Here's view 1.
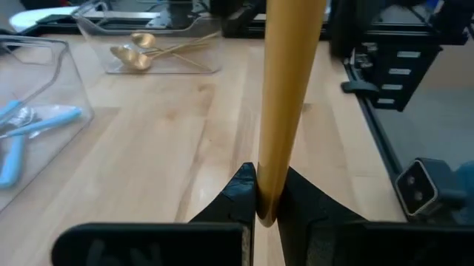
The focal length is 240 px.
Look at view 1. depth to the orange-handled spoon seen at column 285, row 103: 62 mm
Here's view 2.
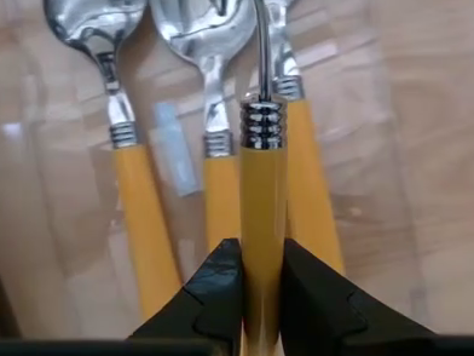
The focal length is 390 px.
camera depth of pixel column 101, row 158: 167 mm
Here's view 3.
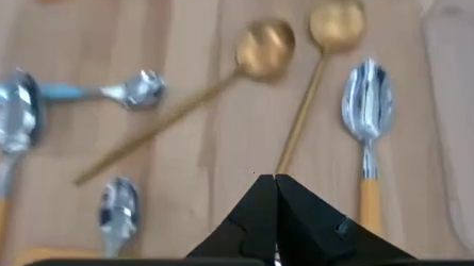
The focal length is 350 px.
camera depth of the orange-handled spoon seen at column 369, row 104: 264 mm
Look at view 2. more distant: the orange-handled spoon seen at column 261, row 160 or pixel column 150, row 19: pixel column 150, row 19
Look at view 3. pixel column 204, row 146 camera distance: 267 mm
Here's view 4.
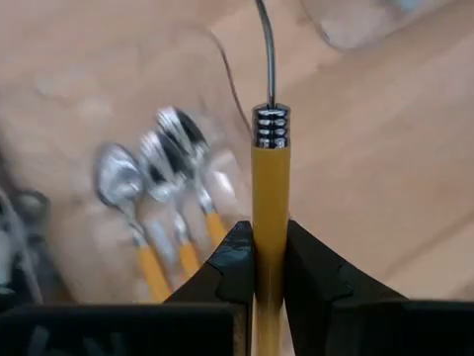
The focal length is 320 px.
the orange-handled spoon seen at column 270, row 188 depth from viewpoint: 84 mm
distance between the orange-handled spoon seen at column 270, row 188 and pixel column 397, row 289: 264 mm
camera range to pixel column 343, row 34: 319 mm
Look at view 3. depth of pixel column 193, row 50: 296 mm
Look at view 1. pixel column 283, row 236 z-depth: 83 mm
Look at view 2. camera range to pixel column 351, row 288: 73 mm
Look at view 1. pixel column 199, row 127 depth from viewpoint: 351 mm
